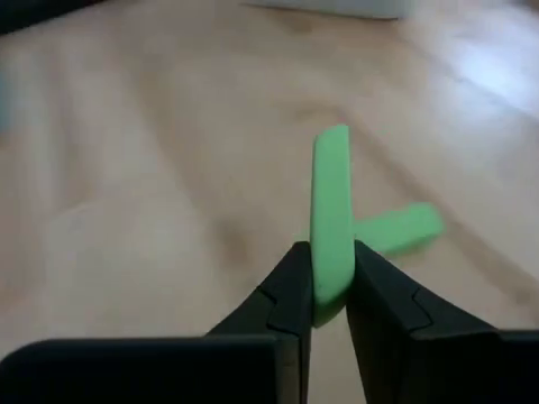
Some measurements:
Planning a pinch grasp on the light-green eraser block near (331, 212): how wide is it?

Probably around 1.1 cm.

What distance separates the light-green eraser block near (331, 212) from the camera?

It's about 10.1 cm away.

